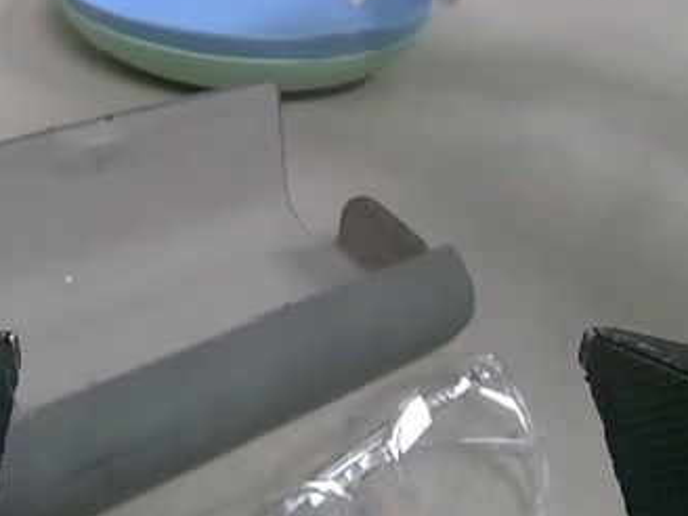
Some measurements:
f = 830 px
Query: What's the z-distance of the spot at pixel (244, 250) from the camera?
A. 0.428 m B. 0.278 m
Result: B
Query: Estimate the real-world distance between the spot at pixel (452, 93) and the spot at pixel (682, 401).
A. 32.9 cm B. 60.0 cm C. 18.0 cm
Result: A
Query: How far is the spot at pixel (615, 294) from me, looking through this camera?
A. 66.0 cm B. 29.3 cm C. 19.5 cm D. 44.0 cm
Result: B
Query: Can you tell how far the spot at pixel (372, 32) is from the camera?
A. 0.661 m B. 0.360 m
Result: B
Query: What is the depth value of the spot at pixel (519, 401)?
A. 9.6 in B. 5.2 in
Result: A
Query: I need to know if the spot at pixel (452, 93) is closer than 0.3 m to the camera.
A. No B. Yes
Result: A
